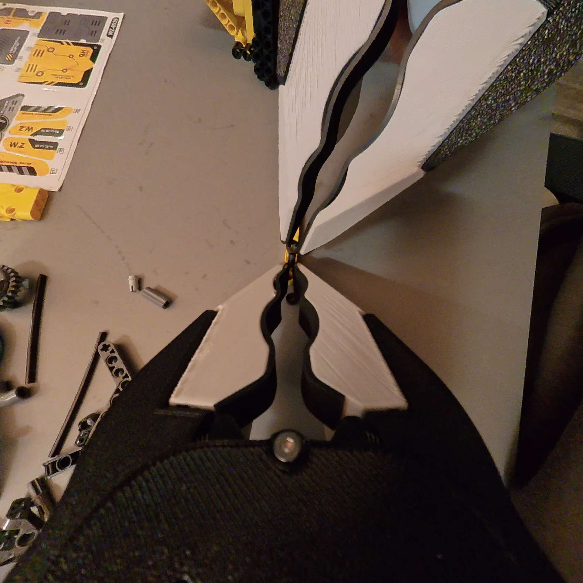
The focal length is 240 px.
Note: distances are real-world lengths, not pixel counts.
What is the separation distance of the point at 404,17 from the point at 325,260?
11.6 centimetres

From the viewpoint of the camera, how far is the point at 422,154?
84mm

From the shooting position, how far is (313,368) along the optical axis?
0.074 metres

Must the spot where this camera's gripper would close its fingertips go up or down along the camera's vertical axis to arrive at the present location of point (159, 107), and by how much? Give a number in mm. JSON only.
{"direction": "up", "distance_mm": 133}

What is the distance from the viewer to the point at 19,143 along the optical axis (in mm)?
181

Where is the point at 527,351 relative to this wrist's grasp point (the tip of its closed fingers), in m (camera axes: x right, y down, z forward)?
(0.151, 0.053, 0.004)

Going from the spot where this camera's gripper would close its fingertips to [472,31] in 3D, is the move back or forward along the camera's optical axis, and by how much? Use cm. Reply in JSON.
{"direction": "back", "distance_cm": 8.6}

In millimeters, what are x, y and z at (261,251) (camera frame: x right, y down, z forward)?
(-20, -27, 166)

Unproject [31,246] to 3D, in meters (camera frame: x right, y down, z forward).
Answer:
(-0.171, -0.029, 0.160)

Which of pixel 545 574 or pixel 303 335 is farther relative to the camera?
pixel 303 335

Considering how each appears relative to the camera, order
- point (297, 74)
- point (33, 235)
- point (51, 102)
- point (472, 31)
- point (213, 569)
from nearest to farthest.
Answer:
point (213, 569) → point (472, 31) → point (297, 74) → point (33, 235) → point (51, 102)

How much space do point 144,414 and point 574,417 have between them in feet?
0.597

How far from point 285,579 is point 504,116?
0.391 ft

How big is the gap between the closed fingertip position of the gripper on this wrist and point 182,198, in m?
0.096

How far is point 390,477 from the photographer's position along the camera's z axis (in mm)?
47

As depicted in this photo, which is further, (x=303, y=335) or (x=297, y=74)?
(x=303, y=335)

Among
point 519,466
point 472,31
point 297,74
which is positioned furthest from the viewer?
point 519,466

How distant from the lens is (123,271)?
0.519 ft

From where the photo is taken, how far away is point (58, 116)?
7.46 inches

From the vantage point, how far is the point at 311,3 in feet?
0.256

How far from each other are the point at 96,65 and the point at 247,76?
0.415 feet

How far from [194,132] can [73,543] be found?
227 mm

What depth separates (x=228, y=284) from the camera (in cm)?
15.9

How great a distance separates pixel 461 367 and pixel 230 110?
0.826 ft

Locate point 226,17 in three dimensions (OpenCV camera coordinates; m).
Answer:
(-0.049, -0.208, 0.186)

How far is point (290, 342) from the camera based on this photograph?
0.494 feet

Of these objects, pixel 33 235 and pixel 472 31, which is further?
pixel 33 235
